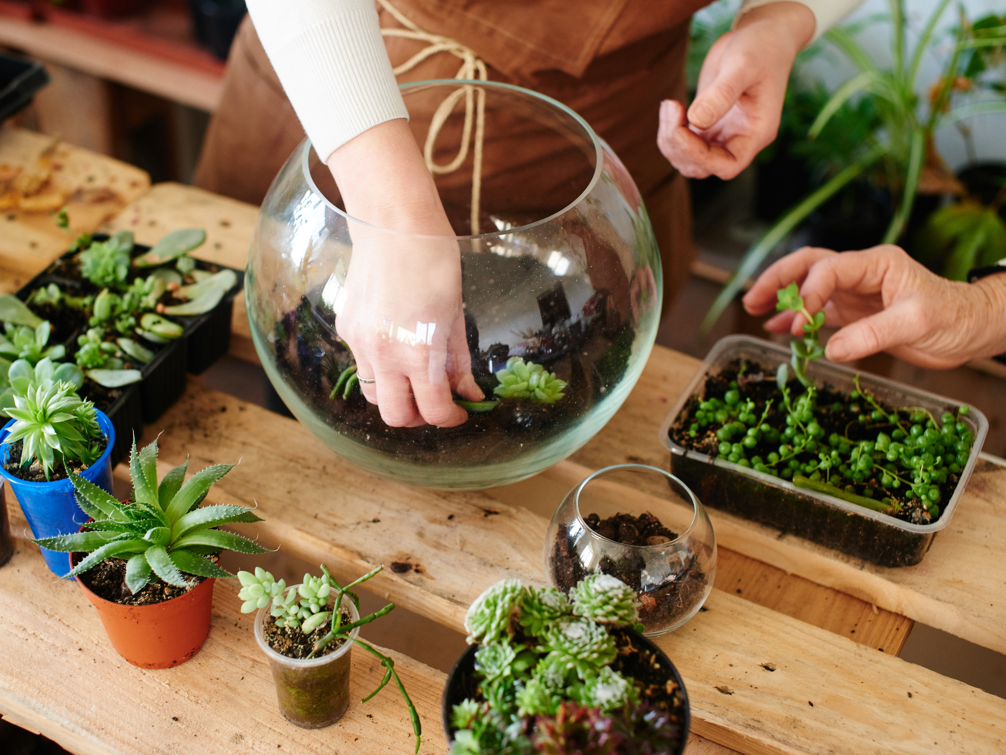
So how far away from us is the glass fishbowl terrarium at 501,274 in this picture? 75 cm
Tell me how far into the scene the succulent seedling tray at 809,503 sits, measured from the camera. 85 cm
Please identify which of the spot at pixel 370,324 and the spot at pixel 153,436 is nearest the camera. the spot at pixel 370,324
